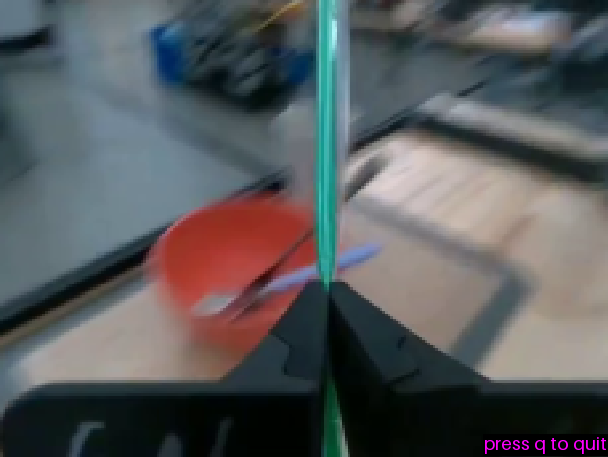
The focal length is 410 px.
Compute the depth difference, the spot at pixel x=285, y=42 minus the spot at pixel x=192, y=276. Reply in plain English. Depth difference is 2.719 meters.
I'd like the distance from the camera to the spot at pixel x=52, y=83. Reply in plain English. 3.552 meters from the camera.
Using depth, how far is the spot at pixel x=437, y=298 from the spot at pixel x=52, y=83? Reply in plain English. They're about 4.171 meters apart.
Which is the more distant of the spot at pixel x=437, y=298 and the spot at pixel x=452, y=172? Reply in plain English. Looks like the spot at pixel x=452, y=172.
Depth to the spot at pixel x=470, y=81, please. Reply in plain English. Depth: 3.183 meters.
